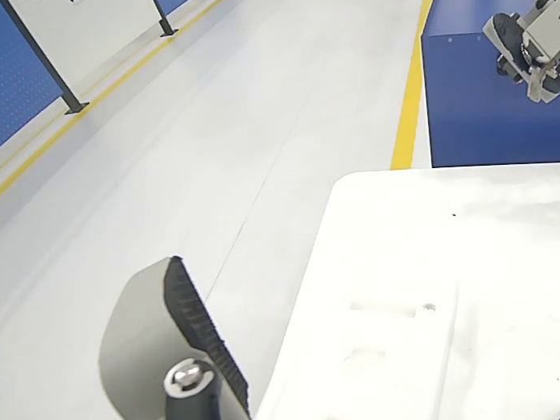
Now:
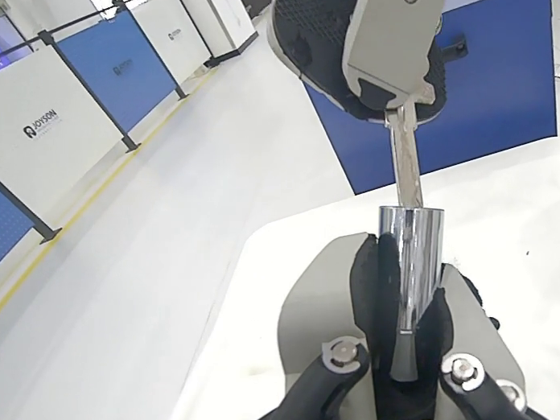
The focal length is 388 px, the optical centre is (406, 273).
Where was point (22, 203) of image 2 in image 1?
[54, 68]
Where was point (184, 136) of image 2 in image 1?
[225, 34]
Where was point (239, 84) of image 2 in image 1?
out of view
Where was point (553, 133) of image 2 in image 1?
out of view
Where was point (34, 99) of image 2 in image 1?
out of view
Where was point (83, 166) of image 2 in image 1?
[117, 42]
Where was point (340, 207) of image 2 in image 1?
[425, 176]
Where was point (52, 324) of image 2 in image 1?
[77, 201]
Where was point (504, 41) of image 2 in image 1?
out of view
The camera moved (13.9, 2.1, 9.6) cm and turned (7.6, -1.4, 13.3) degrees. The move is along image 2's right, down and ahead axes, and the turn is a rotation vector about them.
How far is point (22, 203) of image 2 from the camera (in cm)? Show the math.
Same point in image 1: (54, 68)
Lens distortion: too large to triangulate
Depth ≈ 263.6 cm
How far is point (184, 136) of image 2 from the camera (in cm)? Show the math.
Same point in image 1: (225, 34)
Lens distortion: too large to triangulate
Depth ≈ 354.6 cm
